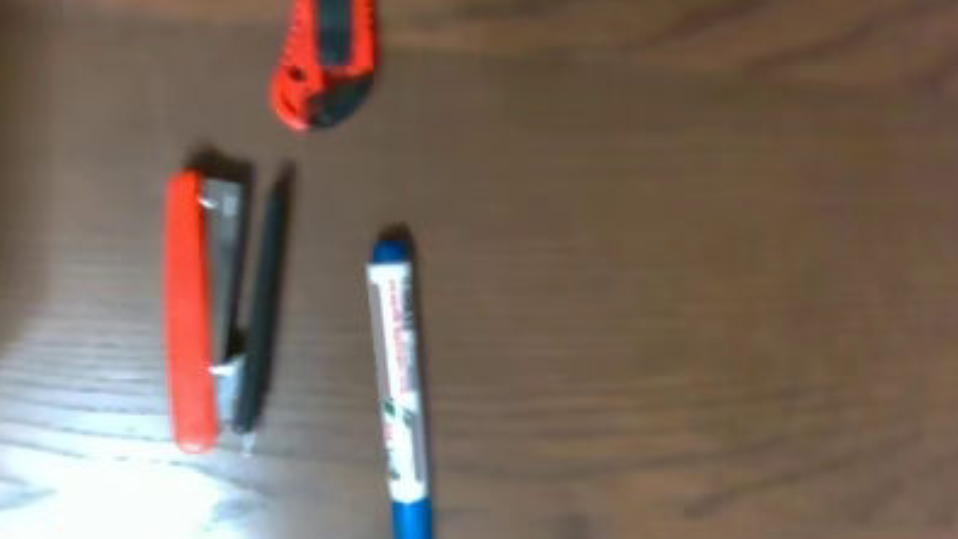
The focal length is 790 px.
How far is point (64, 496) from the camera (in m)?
0.319
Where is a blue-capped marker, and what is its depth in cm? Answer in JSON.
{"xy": [391, 307], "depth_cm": 29.4}
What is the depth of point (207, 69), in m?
0.289
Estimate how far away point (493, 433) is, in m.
0.321
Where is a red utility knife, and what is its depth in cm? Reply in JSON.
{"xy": [321, 81], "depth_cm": 28.3}
